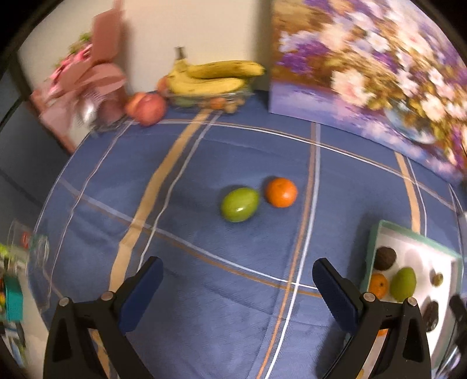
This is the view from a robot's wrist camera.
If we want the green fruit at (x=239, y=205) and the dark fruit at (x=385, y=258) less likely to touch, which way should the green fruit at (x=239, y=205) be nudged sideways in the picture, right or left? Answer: left
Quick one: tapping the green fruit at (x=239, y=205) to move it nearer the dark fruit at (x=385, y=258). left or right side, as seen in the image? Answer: left
